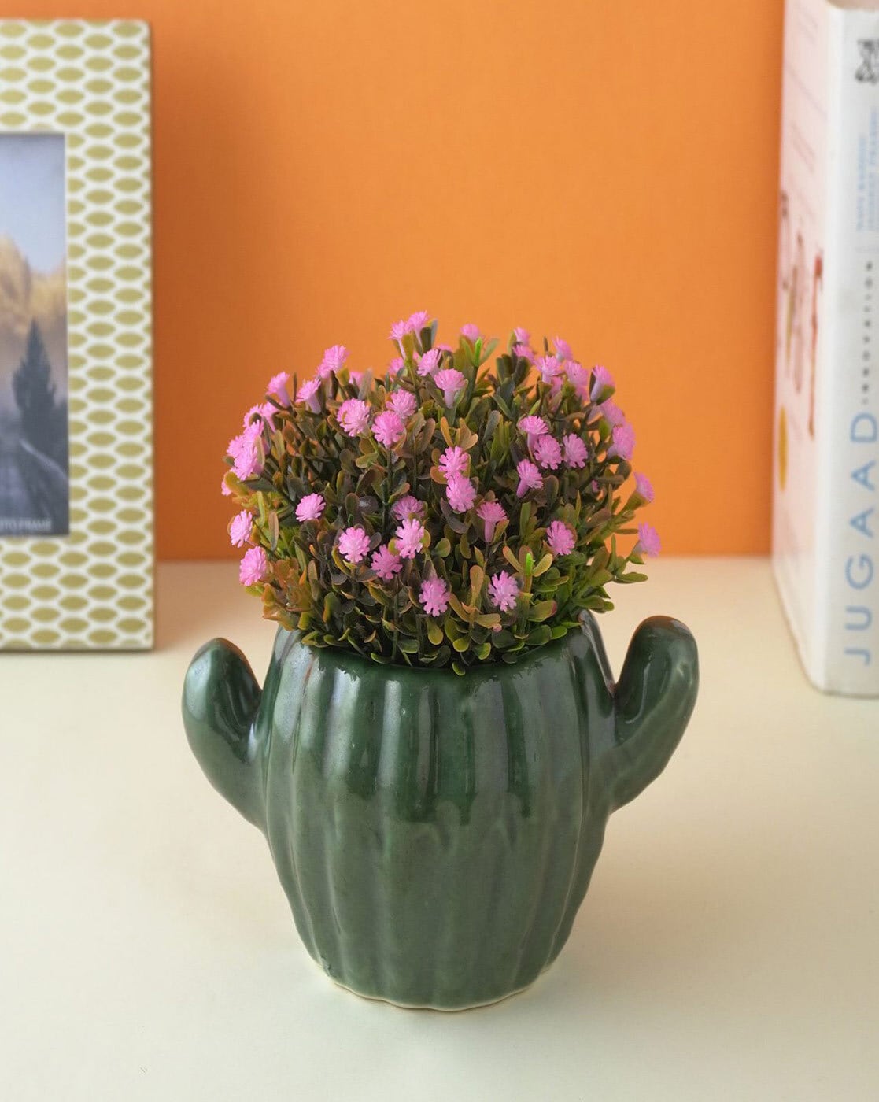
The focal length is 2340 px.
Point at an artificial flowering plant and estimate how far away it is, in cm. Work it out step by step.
Location: (437, 501)
Edges: (233, 520), (649, 484)
Span in the image = √((649 − 233)² + (520 − 484)²) = 418 px
Physical span ≈ 12.1 cm
Distance from the camera = focal length × physical span / span in the image = 2340 × 12.1 / 418 = 67.7 cm
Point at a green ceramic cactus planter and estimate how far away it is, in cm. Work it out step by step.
Location: (438, 796)
Edges: (249, 819), (663, 766)
Span in the image = √((663 − 249)² + (819 − 766)²) = 417 px
Physical span ≈ 12.1 cm
Distance from the camera = focal length × physical span / span in the image = 2340 × 12.1 / 417 = 67.9 cm
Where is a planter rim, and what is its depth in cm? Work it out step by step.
Location: (445, 672)
Edges: (280, 633), (600, 637)
Span in the image = √((600 − 280)² + (637 − 633)²) = 320 px
Physical span ≈ 9.2 cm
Distance from the camera = focal length × physical span / span in the image = 2340 × 9.2 / 320 = 67.3 cm
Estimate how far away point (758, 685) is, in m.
0.946
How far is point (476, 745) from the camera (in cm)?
66.4
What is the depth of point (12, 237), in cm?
96.6
